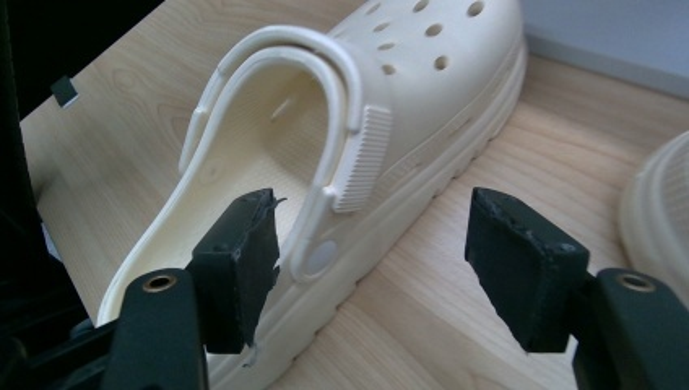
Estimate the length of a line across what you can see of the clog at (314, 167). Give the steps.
True size ≈ 11.5 cm
Endpoints: (211, 76), (396, 240)
Size in the image = √((396 - 211)² + (240 - 76)²) = 247 px
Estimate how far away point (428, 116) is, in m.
0.15
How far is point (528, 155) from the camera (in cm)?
18.7
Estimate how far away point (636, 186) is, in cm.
14.3
